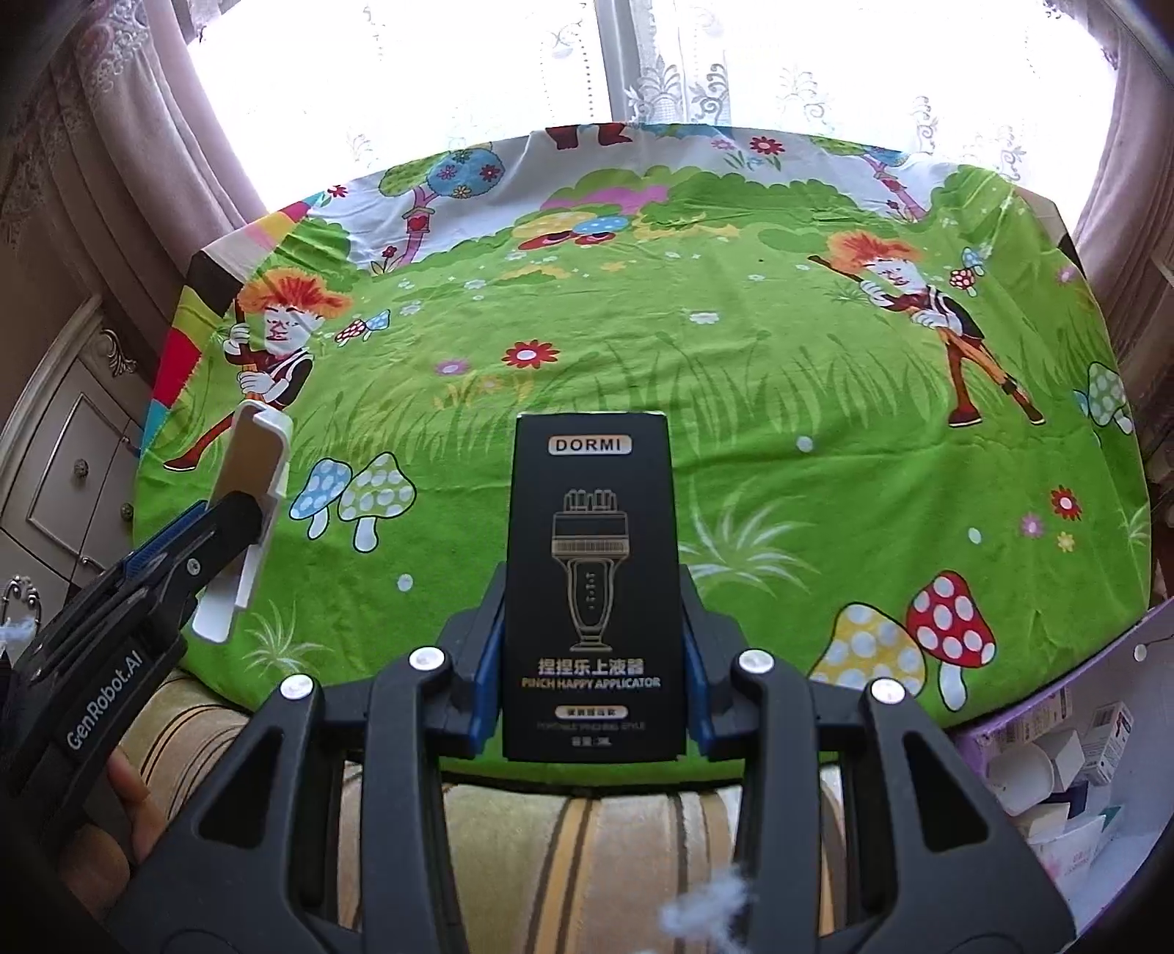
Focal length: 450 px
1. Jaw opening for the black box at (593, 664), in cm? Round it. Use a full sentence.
To fit around the black box at (593, 664), the fingers should spread 4cm.
